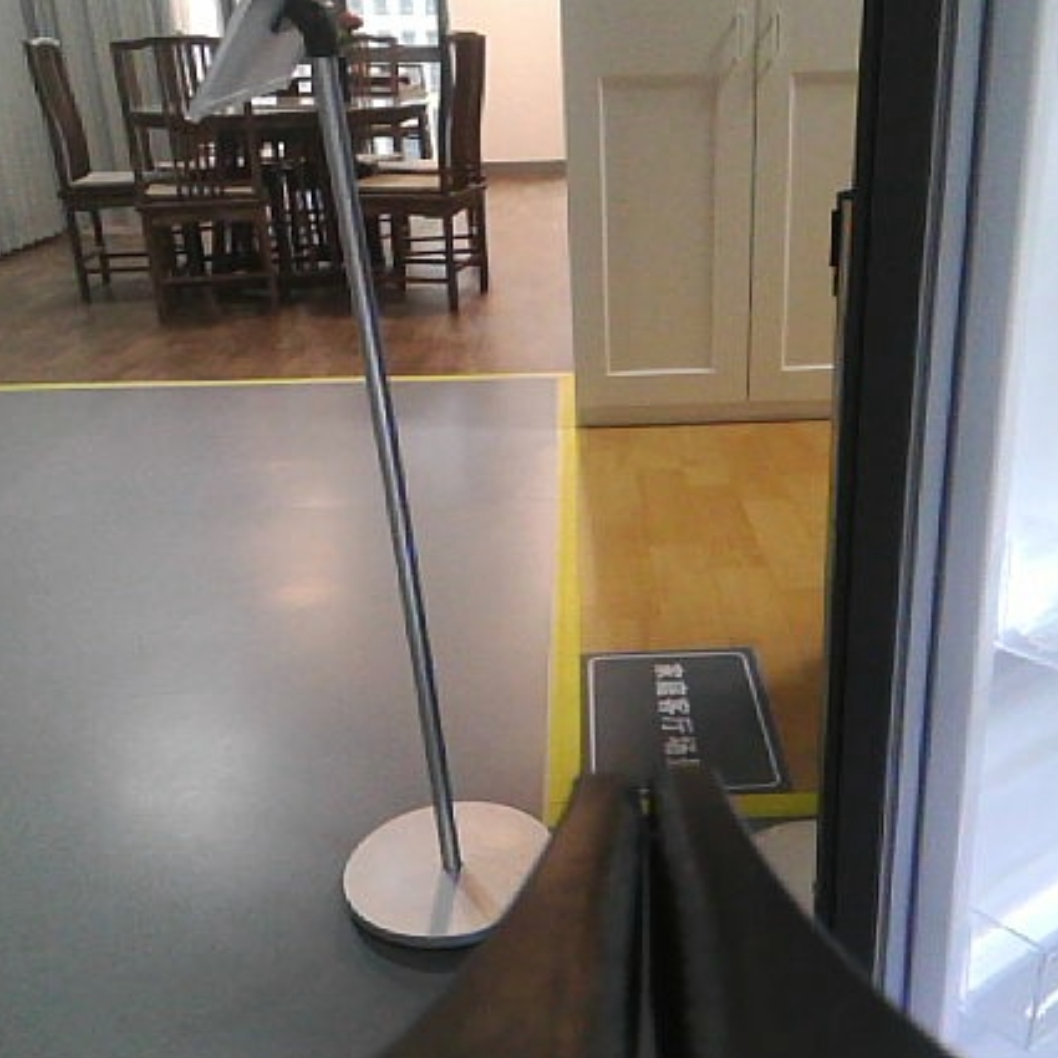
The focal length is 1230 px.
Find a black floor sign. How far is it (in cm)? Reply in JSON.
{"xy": [660, 708], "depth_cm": 197.2}
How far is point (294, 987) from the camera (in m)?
1.413
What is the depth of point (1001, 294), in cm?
62.5
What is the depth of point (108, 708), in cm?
201.6
